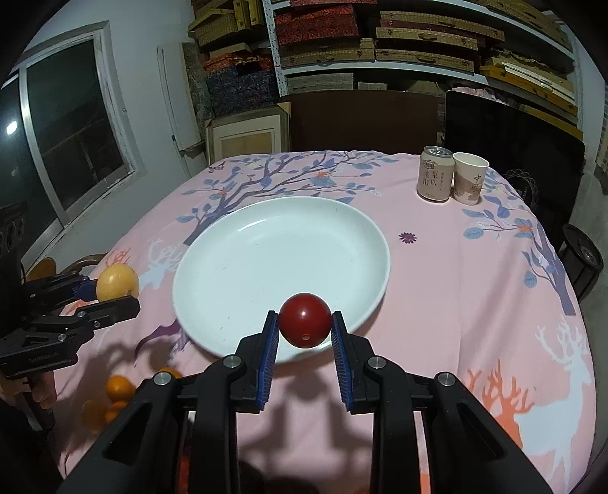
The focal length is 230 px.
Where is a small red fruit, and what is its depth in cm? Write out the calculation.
Location: (304, 318)
Edges: (286, 301), (324, 339)
Span in pixels = √((324 - 286)² + (339 - 301)²) = 54 px
Physical span ≈ 2.8 cm
Depth = focal length × physical span / span in pixels = 230 × 2.8 / 54 = 11.9 cm
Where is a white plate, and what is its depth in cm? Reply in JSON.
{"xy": [271, 251], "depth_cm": 31.5}
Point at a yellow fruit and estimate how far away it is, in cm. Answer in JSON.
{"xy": [117, 280], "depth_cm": 13.3}
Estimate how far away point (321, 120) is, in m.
1.156
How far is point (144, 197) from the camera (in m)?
1.168
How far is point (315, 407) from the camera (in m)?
0.169
